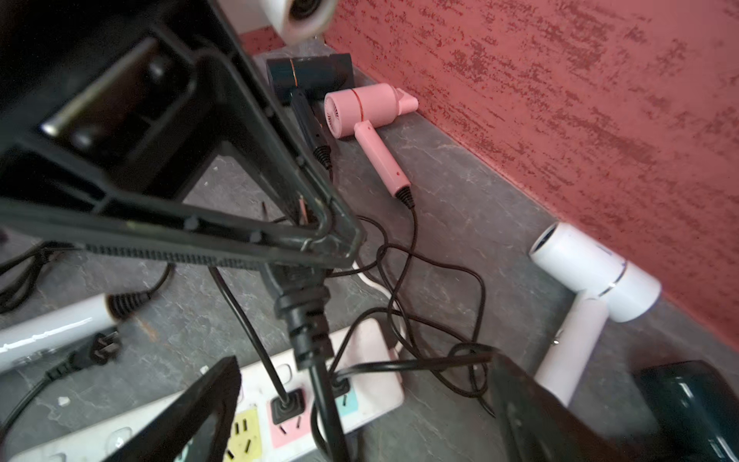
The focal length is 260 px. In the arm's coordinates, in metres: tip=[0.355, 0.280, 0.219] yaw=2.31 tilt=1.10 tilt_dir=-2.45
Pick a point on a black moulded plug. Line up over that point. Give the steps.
Black moulded plug: pixel (303, 320)
Going straight down, the gripper lands at: (347, 406)
Offset right in the image: about -0.022 m
Offset up in the image: about 0.007 m
Image right, in the arm's axes = (cos(yaw), sin(yaw)) = (cos(2.31), sin(2.31)) = (-0.674, 0.739)
Image up, in the arm's axes = (-sin(yaw), cos(yaw)) = (-0.739, -0.674)
Move = offset right * image right + offset up * image up = -0.022 * (-0.674, 0.739) + 0.007 * (-0.739, -0.674) = (0.010, -0.021) m
Target = tip + move = (0.355, 0.280) + (0.010, -0.021) = (0.365, 0.259) m
Length of the move = sqrt(0.010^2 + (-0.021)^2) = 0.023 m
Already lined up (within 0.02 m)? 0.023 >= 0.02, so no
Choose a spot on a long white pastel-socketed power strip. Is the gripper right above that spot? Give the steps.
Long white pastel-socketed power strip: pixel (378, 394)
Going straight down, the gripper lands at: (347, 406)
Offset right in the image: about 0.028 m
Offset up in the image: about 0.010 m
Image right, in the arm's axes = (cos(yaw), sin(yaw)) = (cos(2.31), sin(2.31)) = (-0.674, 0.739)
Image up, in the arm's axes = (-sin(yaw), cos(yaw)) = (-0.739, -0.674)
Move = offset right * image right + offset up * image up = 0.028 * (-0.674, 0.739) + 0.010 * (-0.739, -0.674) = (-0.026, 0.014) m
Target = tip + move = (0.355, 0.280) + (-0.026, 0.014) = (0.329, 0.294) m
Length of the move = sqrt((-0.026)^2 + 0.014^2) = 0.030 m
Lined up (within 0.02 m)? 0.030 >= 0.02, so no
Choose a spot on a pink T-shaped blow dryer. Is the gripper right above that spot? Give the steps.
Pink T-shaped blow dryer: pixel (368, 105)
Going straight down, the gripper lands at: (347, 406)
Offset right in the image: about 0.011 m
Offset up in the image: about 0.379 m
Image right, in the arm's axes = (cos(yaw), sin(yaw)) = (cos(2.31), sin(2.31)) = (-0.674, 0.739)
Image up, in the arm's axes = (-sin(yaw), cos(yaw)) = (-0.739, -0.674)
Move = offset right * image right + offset up * image up = 0.011 * (-0.674, 0.739) + 0.379 * (-0.739, -0.674) = (-0.287, -0.247) m
Target = tip + move = (0.355, 0.280) + (-0.287, -0.247) = (0.068, 0.033) m
Length of the move = sqrt((-0.287)^2 + (-0.247)^2) = 0.379 m
Lined up (within 0.02 m)? 0.379 >= 0.02, so no
